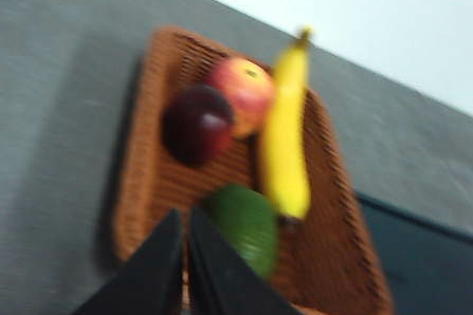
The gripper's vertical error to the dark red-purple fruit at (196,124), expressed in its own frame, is 7.6 cm down.
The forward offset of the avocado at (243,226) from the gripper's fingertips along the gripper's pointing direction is 16.4 cm.
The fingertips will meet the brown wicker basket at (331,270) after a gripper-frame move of 10.9 cm to the right, 17.2 cm down and 19.4 cm forward.
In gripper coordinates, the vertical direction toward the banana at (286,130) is down.
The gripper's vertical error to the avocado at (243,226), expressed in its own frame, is 11.3 cm down.
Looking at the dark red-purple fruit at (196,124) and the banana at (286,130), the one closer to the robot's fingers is the dark red-purple fruit.
